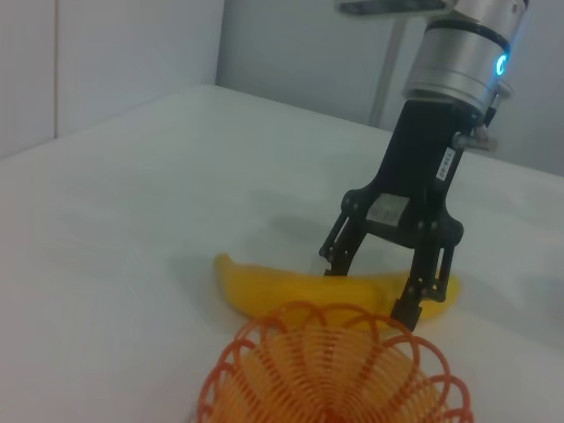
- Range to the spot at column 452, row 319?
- approx. 49 centimetres
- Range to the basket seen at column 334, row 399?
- approx. 37 centimetres
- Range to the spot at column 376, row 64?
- approx. 92 centimetres
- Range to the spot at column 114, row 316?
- approx. 42 centimetres
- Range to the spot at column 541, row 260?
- approx. 61 centimetres
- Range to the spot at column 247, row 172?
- approx. 68 centimetres
